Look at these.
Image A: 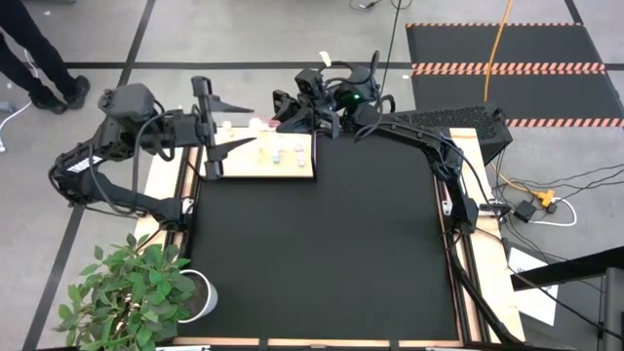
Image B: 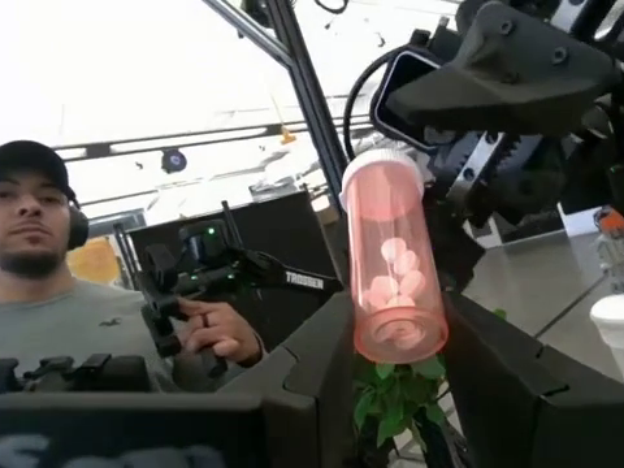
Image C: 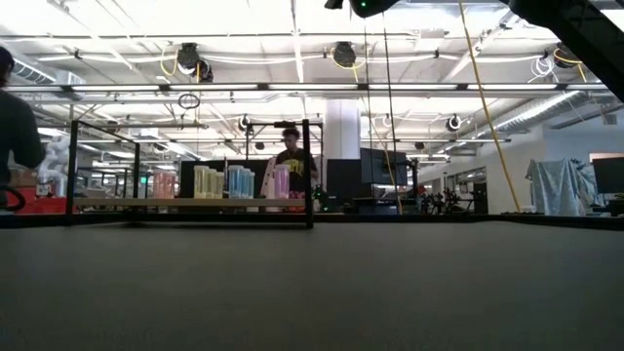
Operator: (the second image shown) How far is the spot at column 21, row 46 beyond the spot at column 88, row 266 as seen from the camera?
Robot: 0.84 metres
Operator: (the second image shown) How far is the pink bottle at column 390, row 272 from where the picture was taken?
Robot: 0.10 metres
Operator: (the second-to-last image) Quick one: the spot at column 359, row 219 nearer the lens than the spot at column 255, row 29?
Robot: yes
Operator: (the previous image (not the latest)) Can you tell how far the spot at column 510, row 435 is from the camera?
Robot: 0.06 metres
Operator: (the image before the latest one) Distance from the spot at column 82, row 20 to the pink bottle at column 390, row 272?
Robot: 3.32 metres
